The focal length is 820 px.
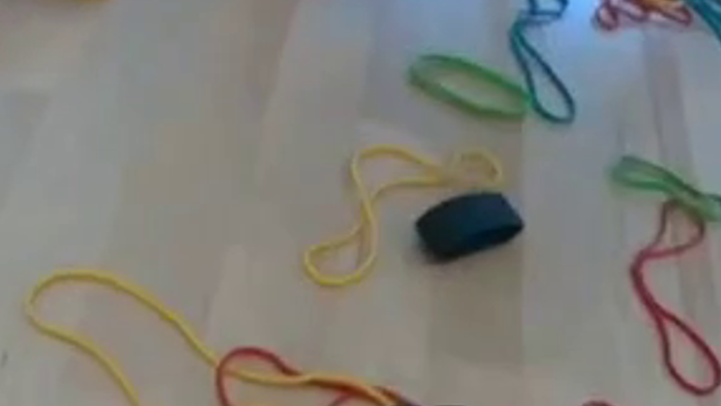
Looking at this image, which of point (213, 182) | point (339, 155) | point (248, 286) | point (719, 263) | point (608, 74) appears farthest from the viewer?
point (608, 74)

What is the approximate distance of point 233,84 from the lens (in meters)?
0.42

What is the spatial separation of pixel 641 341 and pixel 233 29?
10.39 inches

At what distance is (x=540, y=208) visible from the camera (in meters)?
0.44

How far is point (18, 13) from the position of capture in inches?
15.62

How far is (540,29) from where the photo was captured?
1.811 feet

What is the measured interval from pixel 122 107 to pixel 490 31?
0.817 feet

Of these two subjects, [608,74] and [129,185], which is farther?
[608,74]

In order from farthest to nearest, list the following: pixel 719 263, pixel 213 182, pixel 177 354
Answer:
pixel 719 263 → pixel 213 182 → pixel 177 354

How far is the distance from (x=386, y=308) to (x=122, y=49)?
183 mm

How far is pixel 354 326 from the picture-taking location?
346mm

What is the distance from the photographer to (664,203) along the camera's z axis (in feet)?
1.57

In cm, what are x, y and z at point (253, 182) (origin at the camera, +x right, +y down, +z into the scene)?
(-5.0, -0.9, 37.9)

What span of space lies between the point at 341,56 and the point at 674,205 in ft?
0.69

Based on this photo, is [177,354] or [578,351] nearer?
[177,354]

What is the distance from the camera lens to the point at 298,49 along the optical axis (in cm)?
45.3

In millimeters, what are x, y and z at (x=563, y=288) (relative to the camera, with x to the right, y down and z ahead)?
(100, 43, 404)

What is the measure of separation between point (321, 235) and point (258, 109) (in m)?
0.08

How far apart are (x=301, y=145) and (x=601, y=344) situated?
0.17 meters

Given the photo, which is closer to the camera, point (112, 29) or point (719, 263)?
point (112, 29)

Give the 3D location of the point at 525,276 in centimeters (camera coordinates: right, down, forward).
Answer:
(8.0, 3.6, 40.1)

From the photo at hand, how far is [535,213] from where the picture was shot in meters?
0.43

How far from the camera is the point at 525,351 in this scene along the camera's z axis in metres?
0.37
